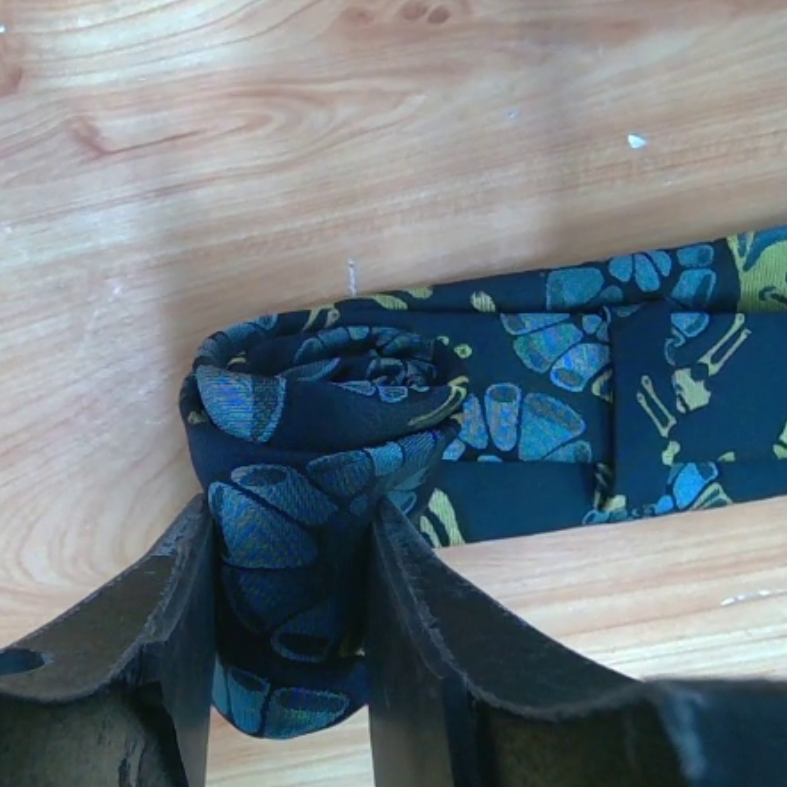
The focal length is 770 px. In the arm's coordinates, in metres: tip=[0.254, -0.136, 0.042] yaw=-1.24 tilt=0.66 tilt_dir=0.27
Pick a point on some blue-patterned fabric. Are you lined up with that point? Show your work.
Blue-patterned fabric: at (757, 364)
Where the gripper would land if lowered vertically: (295, 513)
Error right in the picture ≈ 0.103 m
Error up in the picture ≈ 0.027 m
Picture right, in the arm's axes = (cos(yaw), sin(yaw)) = (cos(-1.24), sin(-1.24)) = (0.325, -0.946)
Picture up, in the arm's axes = (-sin(yaw), cos(yaw)) = (0.946, 0.325)
Move = error right × picture right + error up × picture up = 0.103 × (0.325, -0.946) + 0.027 × (0.946, 0.325) = (0.059, -0.089) m
Goal = tip + move = (0.254, -0.136) + (0.059, -0.089) = (0.313, -0.225) m
Length of the move = √(0.059² + (-0.089)²) = 0.107 m
Lined up (within 0.02 m)? 0.107 ≥ 0.02, so no
